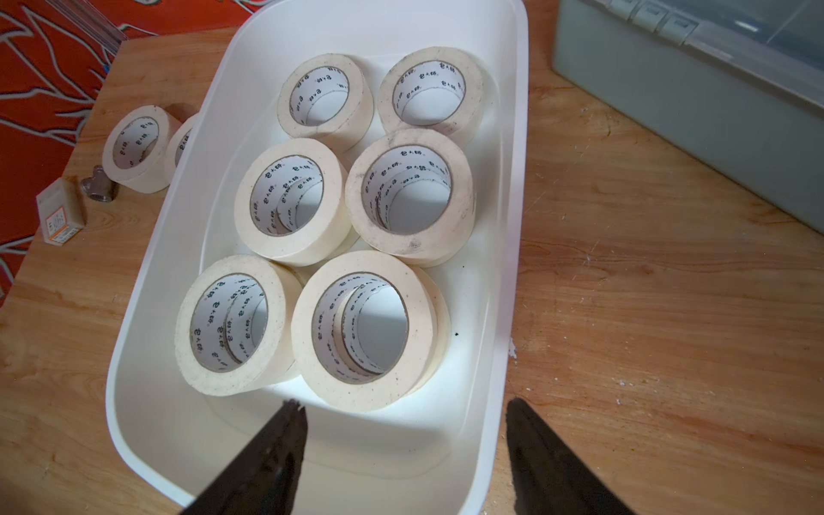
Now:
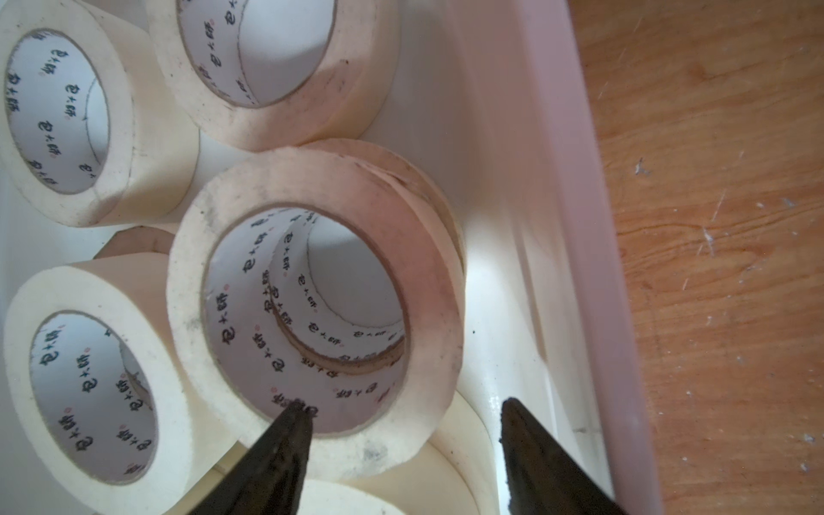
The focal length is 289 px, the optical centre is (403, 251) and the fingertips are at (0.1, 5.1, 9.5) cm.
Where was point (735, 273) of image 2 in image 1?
[597, 279]
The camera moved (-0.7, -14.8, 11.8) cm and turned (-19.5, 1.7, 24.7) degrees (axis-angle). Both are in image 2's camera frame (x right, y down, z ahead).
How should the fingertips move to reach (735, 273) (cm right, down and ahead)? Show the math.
Same point in image 1: (597, 279)
Lens distortion: small
Corrected for the turn = (597, 279) rotated by (19.5, -1.7, -24.7) degrees = (571, 94)
Parallax in y = 94 − 273 = -179 px
Pixels from centre = 94 − 251 = -157 px
Depth = (focal length × move down − pixels from centre × move ahead) ÷ parallax = (289 × (-14.8) − (-157) × 11.8) ÷ (-179) = (-4277.2 − (-1852.6)) ÷ (-179) = -2424.6 ÷ (-179) = 13.5 cm
Right of the camera = (x − centre x) × depth ÷ focal length = (735 − 403) × 13.5 ÷ 289 = 15.5 cm
Down from the camera = (y − centre y) × depth ÷ focal length = (273 − 251) × 13.5 ÷ 289 = 1.0 cm
From the fingertips = (right, down, depth) − fingertips = (15.5, 1.0, 13.5) − (0.1, 5.1, 9.5) = (15.4, -4.1, 4.0) cm
Between the fingers? no
